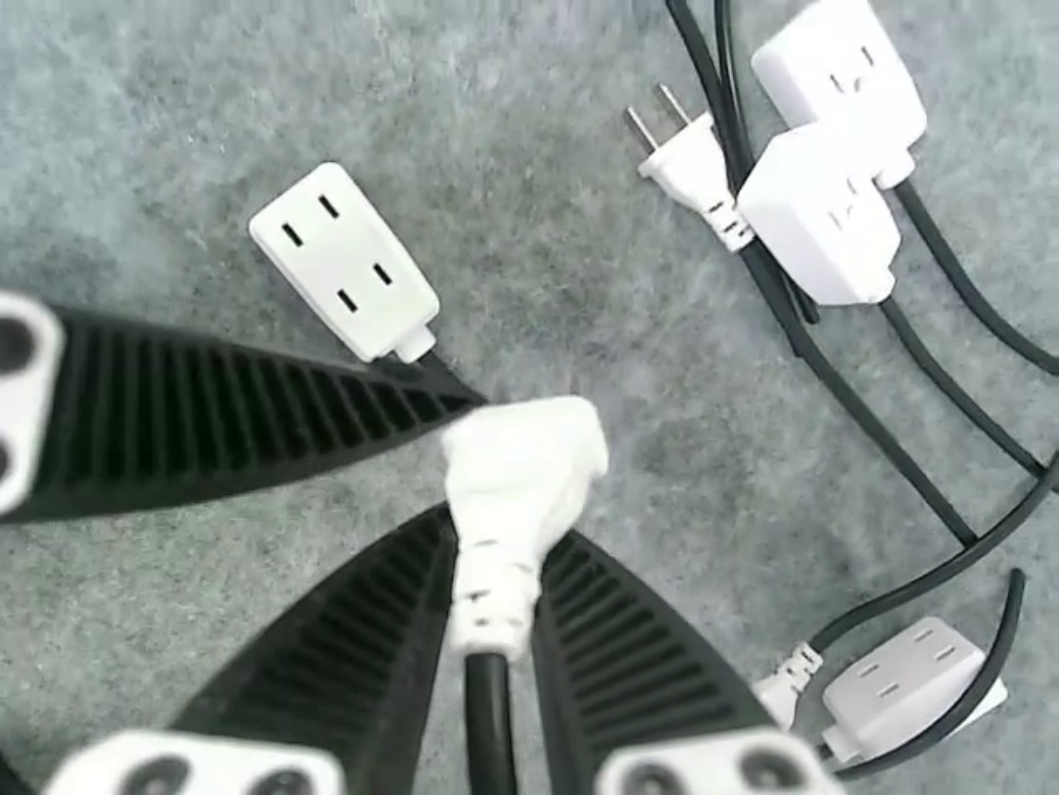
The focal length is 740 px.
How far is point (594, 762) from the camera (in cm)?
7.9
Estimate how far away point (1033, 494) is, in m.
0.247
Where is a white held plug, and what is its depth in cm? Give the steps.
Location: (517, 471)
Endpoints: (523, 402), (530, 634)
Size in pixels = sqrt((530 - 523)^2 + (634 - 402)^2) = 232 px
Physical size ≈ 3.4 cm
Depth = focal length * physical size / size in pixels = 740 * 3.4 / 232 = 10.8 cm
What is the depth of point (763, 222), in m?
0.211
